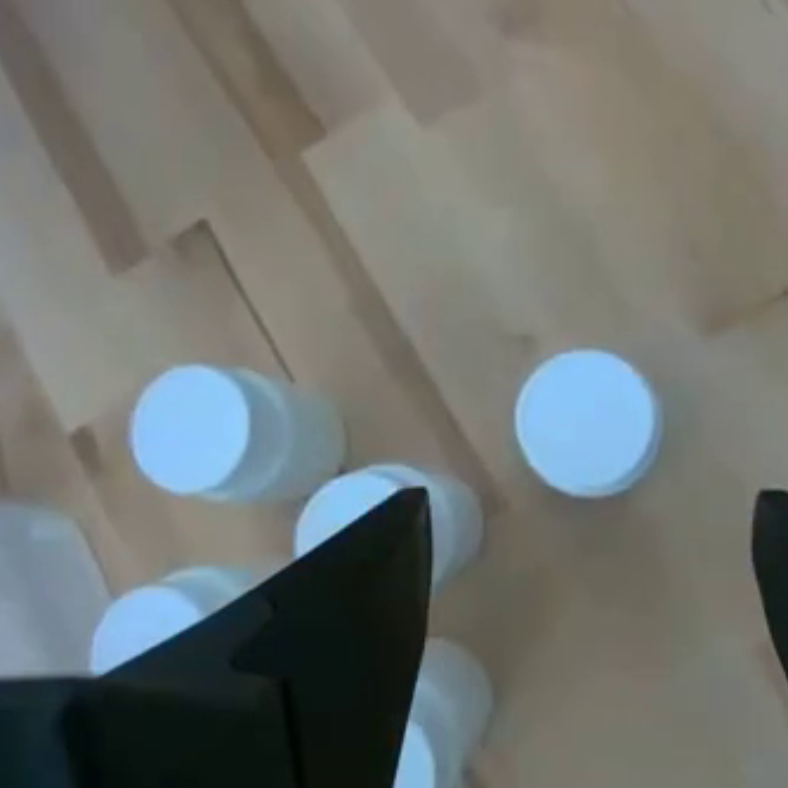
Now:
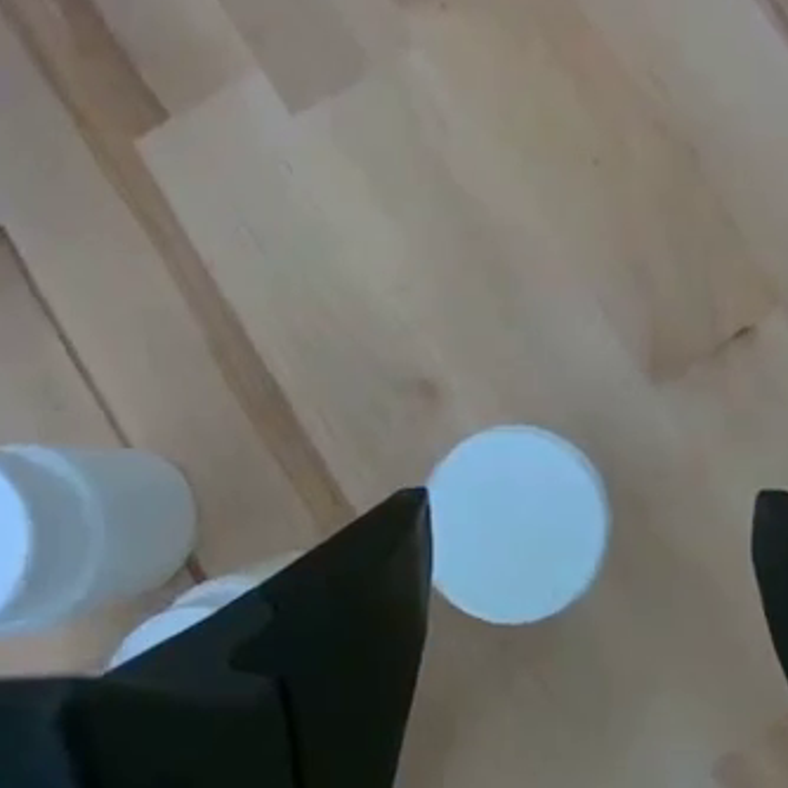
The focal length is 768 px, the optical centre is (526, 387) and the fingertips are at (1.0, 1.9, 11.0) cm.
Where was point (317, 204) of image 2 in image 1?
[438, 198]
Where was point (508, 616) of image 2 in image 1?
[581, 484]
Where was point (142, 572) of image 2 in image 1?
[310, 469]
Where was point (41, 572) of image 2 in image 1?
[254, 451]
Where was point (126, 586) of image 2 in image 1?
[299, 478]
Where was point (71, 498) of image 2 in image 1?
[271, 407]
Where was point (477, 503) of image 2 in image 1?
[558, 404]
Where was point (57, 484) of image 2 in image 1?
[264, 396]
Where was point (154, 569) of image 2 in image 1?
[317, 469]
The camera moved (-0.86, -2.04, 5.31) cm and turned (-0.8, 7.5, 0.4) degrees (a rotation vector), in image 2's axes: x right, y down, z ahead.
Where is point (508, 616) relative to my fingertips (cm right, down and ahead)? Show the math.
In image 1: (581, 484)
Lens distortion: small
Without the rotation = (581, 484) rotated by (0.8, -7.5, -0.4) degrees = (481, 473)
Parallax in y = 473 − 616 = -143 px
Pixels from centre = 473 − 387 = 86 px
Depth = (focal length × move down − pixels from centre × move ahead) ÷ parallax = (768 × (-2.04) − 86 × 5.31) ÷ (-143) = (-1566.72 − 456.66) ÷ (-143) = -2023.38 ÷ (-143) = 14.1 cm
Right of the camera = (x − centre x) × depth ÷ focal length = (508 − 526) × 14.1 ÷ 768 = -0.3 cm
Down from the camera = (y − centre y) × depth ÷ focal length = (616 − 387) × 14.1 ÷ 768 = 4.2 cm
From the fingertips = (right, down, depth) − fingertips = (-0.3, 4.2, 14.1) − (1.0, 1.9, 11.0) = (-1.3, 2.3, 3.1) cm
Would the fingertips close on that exact spot? no
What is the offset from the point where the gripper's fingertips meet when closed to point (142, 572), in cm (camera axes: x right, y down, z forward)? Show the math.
In image 1: (310, 469)
Lens distortion: small
Without the rotation = (310, 469) rotated by (0.8, -7.5, -0.4) degrees = (198, 464)
Parallax in y = 464 − 572 = -108 px
Pixels from centre = 464 − 387 = 77 px
Depth = (focal length × move down − pixels from centre × move ahead) ÷ parallax = (768 × (-2.04) − 77 × 5.31) ÷ (-108) = (-1566.72 − 408.87) ÷ (-108) = -1975.59 ÷ (-108) = 18.3 cm
Right of the camera = (x − centre x) × depth ÷ focal length = (142 − 526) × 18.3 ÷ 768 = -9.2 cm
Down from the camera = (y − centre y) × depth ÷ focal length = (572 − 387) × 18.3 ÷ 768 = 4.4 cm
From the fingertips = (right, down, depth) − fingertips = (-9.2, 4.4, 18.3) − (1.0, 1.9, 11.0) = (-10.2, 2.5, 7.3) cm
Would the fingertips close on that exact spot? no
